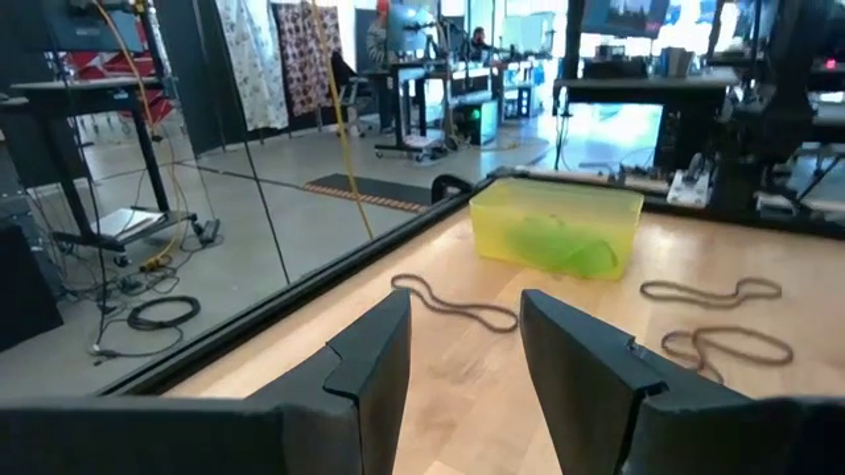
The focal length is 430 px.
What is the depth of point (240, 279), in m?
2.257
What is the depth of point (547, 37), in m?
4.705
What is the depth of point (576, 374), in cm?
7.5
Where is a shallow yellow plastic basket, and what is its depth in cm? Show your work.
Position in the image: (549, 226)
Edge pixels: (471, 217), (632, 237)
Apparent span = sqrt((632 - 471)**2 + (237 - 217)**2) = 162 px
True span ~ 17.4 cm
Distance = focal length * true span / apparent span = 430 * 17.4 / 162 = 46.2 cm
